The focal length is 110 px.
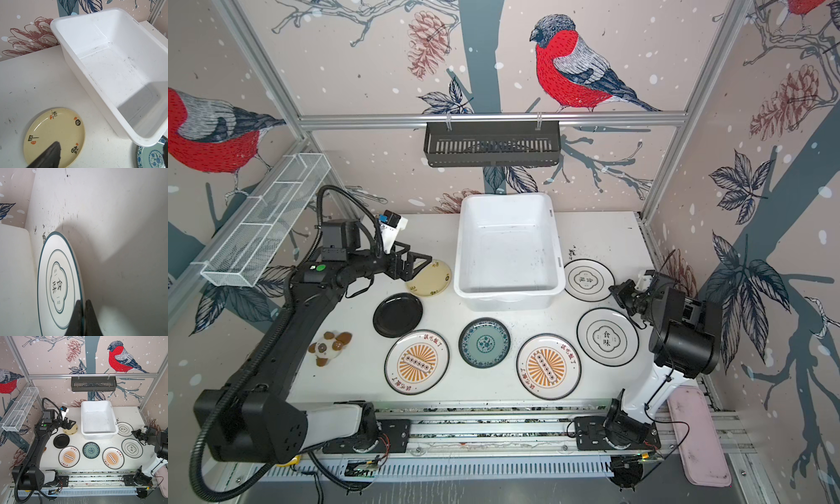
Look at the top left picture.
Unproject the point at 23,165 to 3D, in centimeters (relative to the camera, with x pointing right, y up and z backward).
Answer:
(-14.0, -18.6, -31.6)

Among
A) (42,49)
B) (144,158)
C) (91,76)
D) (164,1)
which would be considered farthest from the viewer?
(164,1)

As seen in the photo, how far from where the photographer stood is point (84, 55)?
0.487m

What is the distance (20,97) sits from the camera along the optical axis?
40.5 cm

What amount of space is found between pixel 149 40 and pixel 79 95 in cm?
32.8

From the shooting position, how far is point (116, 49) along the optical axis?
0.522m

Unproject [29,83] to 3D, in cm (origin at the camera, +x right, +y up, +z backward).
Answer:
(-17.4, 0.1, -42.9)

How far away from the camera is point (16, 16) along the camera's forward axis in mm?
408

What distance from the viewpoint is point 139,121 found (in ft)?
1.169

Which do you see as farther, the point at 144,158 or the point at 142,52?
the point at 142,52

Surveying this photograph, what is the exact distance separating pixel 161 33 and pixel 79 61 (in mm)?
763

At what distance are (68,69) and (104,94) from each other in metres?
0.250

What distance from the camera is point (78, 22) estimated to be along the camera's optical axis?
16.03 inches

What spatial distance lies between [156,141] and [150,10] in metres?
0.812

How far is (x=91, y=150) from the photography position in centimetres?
32.3

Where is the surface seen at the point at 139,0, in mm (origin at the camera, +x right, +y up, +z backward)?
(320, 452, -572)

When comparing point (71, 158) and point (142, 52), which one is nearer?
point (71, 158)

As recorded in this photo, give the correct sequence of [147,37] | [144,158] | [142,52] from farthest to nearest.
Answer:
[142,52] → [147,37] → [144,158]

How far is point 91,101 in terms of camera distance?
39.5cm

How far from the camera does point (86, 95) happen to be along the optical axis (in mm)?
406

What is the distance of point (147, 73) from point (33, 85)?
444mm

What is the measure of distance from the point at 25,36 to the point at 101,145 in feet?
1.445

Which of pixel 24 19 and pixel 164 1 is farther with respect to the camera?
pixel 164 1
